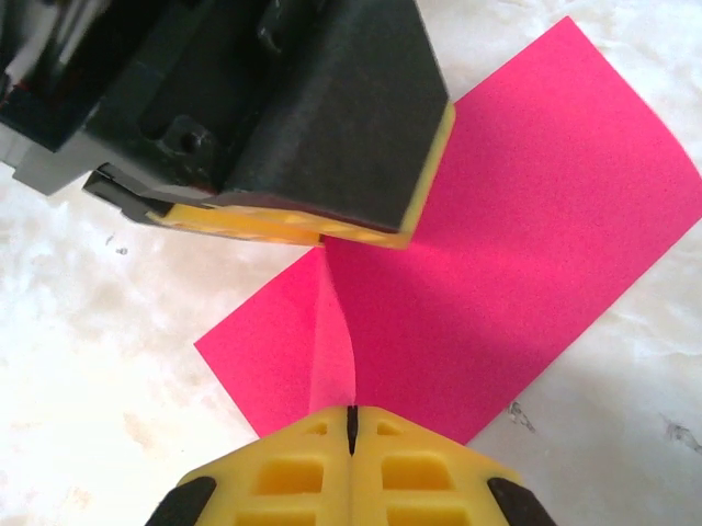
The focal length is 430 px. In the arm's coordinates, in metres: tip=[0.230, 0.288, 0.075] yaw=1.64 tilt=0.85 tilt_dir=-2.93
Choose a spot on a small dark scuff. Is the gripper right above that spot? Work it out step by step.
Small dark scuff: pixel (518, 416)
Spot straight below the gripper: (381, 435)
Gap right in the picture ≈ 0.049 m
Gap up in the picture ≈ 0.006 m
Picture right, in the arm's axes = (cos(yaw), sin(yaw)) = (cos(1.64), sin(1.64)) = (-0.069, 0.998)
Picture up, in the arm's axes = (-sin(yaw), cos(yaw)) = (-0.998, -0.069)
Move = gap right × picture right + gap up × picture up = 0.049 × (-0.069, 0.998) + 0.006 × (-0.998, -0.069) = (-0.009, 0.048) m
Goal = tip + move = (0.230, 0.288) + (-0.009, 0.048) = (0.221, 0.336) m
Length of the move = √((-0.009)² + 0.048²) = 0.049 m
Lined up (within 0.02 m)? 0.049 ≥ 0.02, so no
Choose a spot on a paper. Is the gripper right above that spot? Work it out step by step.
Paper: pixel (566, 189)
Spot straight below the gripper: (381, 435)
Gap right in the picture ≈ 0.080 m
Gap up in the picture ≈ 0.095 m
Picture right, in the arm's axes = (cos(yaw), sin(yaw)) = (cos(1.64), sin(1.64)) = (-0.069, 0.998)
Picture up, in the arm's axes = (-sin(yaw), cos(yaw)) = (-0.998, -0.069)
Move = gap right × picture right + gap up × picture up = 0.080 × (-0.069, 0.998) + 0.095 × (-0.998, -0.069) = (-0.100, 0.073) m
Goal = tip + move = (0.230, 0.288) + (-0.100, 0.073) = (0.130, 0.361) m
Length of the move = √((-0.100)² + 0.073²) = 0.124 m
Lined up (within 0.02 m)? 0.124 ≥ 0.02, so no
